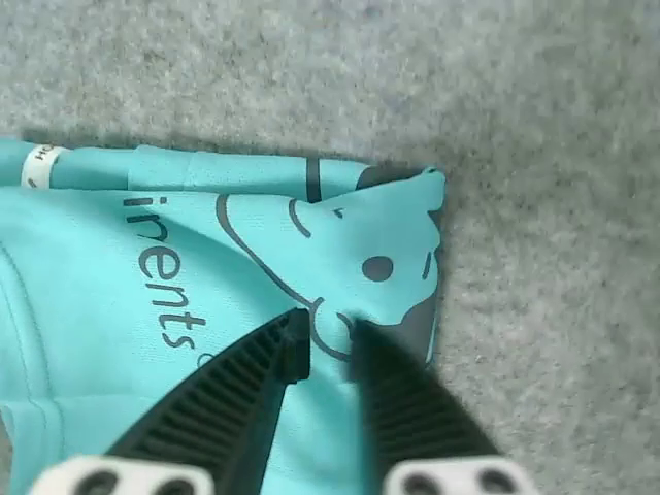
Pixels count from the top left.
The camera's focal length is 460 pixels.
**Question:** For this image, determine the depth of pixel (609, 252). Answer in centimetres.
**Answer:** about 16.7 centimetres

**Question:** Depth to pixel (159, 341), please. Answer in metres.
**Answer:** about 0.154 metres

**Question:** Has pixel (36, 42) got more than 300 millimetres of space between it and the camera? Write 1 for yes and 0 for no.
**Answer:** 0

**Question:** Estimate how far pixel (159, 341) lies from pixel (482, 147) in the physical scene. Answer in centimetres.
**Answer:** about 12.8 centimetres

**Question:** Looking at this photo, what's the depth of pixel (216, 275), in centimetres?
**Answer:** about 14.7 centimetres

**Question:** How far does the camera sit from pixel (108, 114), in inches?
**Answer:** about 6.8 inches

